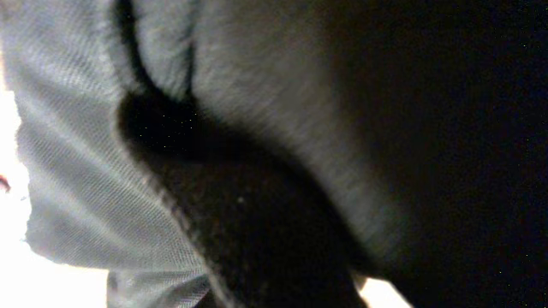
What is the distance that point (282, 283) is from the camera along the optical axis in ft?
0.196

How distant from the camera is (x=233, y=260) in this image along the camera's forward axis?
0.198ft

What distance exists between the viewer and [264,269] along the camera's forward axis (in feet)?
0.198
